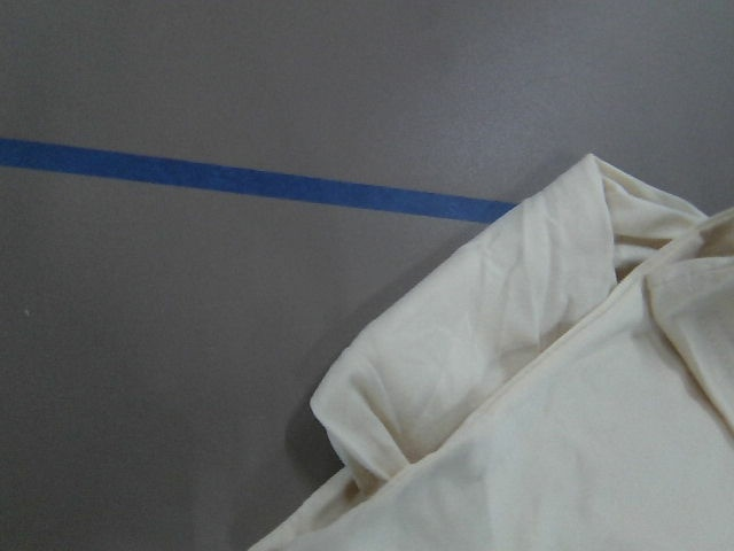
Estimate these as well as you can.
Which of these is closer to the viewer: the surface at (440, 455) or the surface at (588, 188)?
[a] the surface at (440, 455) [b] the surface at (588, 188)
a
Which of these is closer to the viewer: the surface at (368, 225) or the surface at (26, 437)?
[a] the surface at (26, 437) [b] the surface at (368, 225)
a
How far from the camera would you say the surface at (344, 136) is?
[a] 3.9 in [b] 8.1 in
b
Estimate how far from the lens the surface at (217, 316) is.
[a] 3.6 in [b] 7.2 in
b
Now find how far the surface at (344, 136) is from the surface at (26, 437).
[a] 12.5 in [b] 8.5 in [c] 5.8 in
c
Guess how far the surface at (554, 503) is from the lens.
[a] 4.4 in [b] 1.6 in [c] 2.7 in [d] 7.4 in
d
